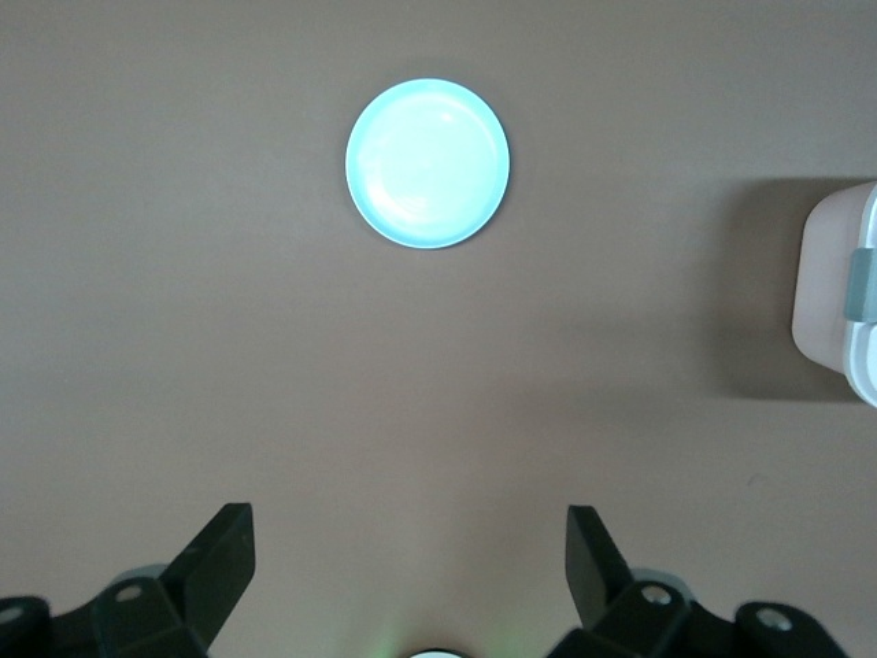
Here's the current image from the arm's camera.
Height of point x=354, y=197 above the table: 0.02 m.
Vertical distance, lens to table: 0.64 m.
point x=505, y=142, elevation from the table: 0.02 m.
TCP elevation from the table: 0.49 m.
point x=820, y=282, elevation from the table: 0.06 m.
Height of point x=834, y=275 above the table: 0.09 m.
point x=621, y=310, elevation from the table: 0.00 m.
